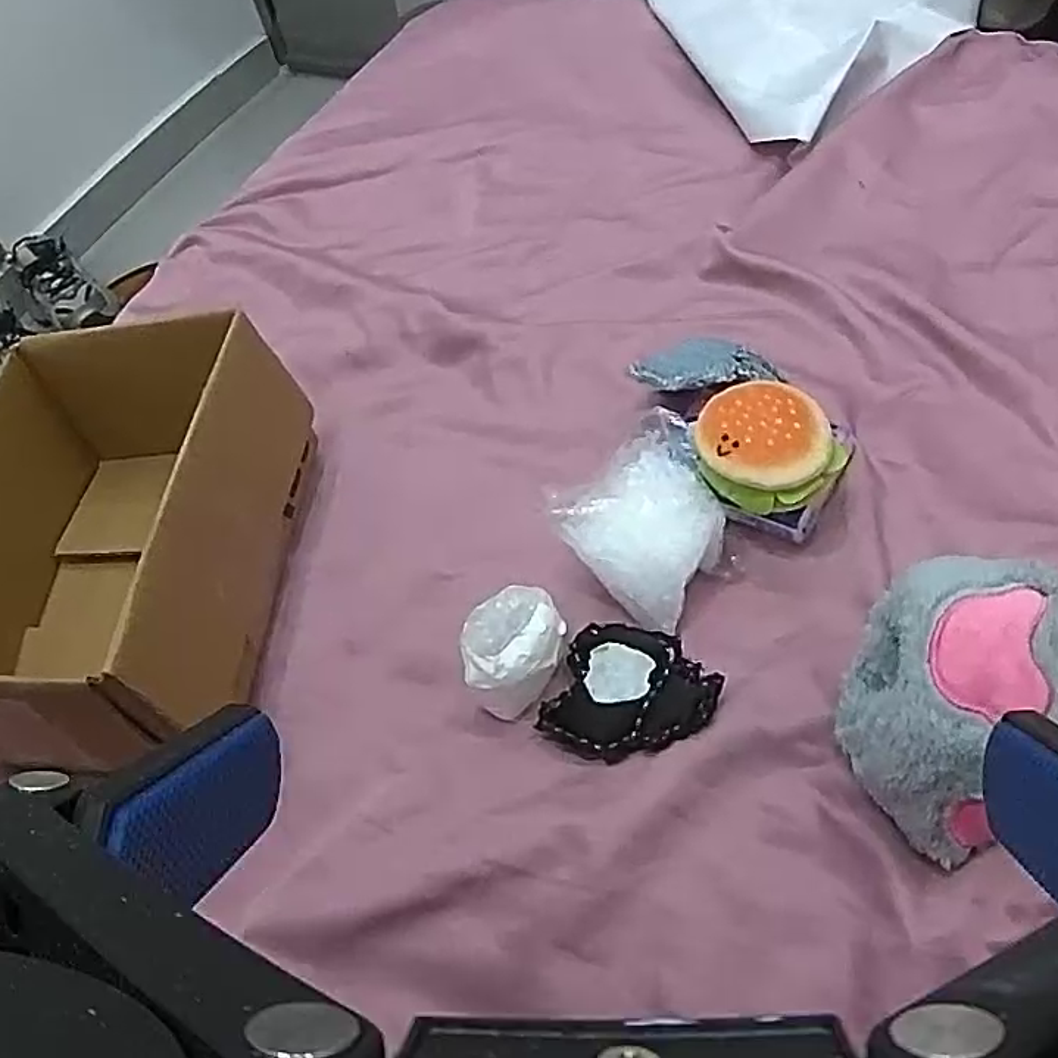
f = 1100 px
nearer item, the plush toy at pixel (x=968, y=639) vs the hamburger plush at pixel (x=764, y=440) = The plush toy.
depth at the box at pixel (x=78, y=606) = 486 mm.
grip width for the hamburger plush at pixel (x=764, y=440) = 51 mm.
